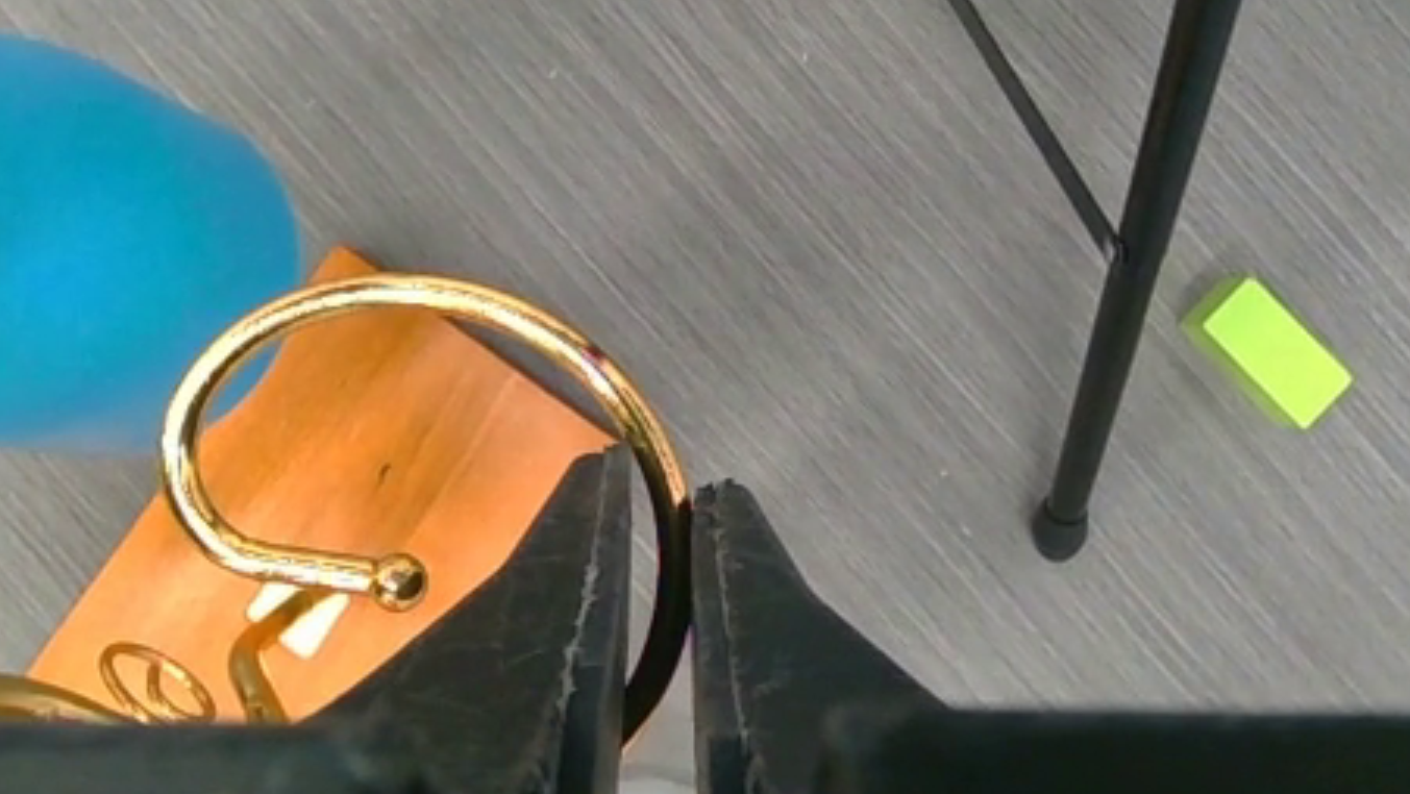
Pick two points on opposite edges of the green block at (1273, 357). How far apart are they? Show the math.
Physical span ≈ 5.5 cm
Edge pixels: (1209, 293), (1324, 408)
Apparent span = √((1324 - 1209)² + (408 - 293)²) = 163 px
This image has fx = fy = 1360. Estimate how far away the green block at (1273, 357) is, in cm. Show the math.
Distance from the camera = focal length × physical span / apparent span = 1360 × 5.5 / 163 = 45.9 cm
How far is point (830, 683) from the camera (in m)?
0.087
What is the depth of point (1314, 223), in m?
0.482
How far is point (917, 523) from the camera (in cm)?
47.6
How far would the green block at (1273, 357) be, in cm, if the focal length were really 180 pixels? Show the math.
Distance from the camera = focal length × physical span / apparent span = 180 × 5.5 / 163 = 6.1 cm
